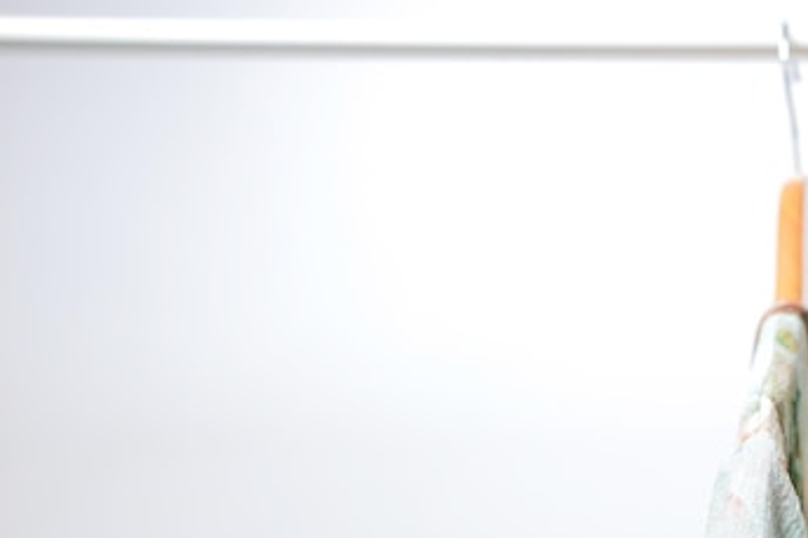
What would the hanger hook at pixel (790, 95) measure tip to tip?
1) 27.1 centimetres
2) 14.0 centimetres
3) 3.7 centimetres
4) 7.2 centimetres
Answer: 4)
How far into the scene is the hanger hook at pixel (790, 95), counting from the camera?
1) 106.6 centimetres
2) 70.3 centimetres
Answer: 1)
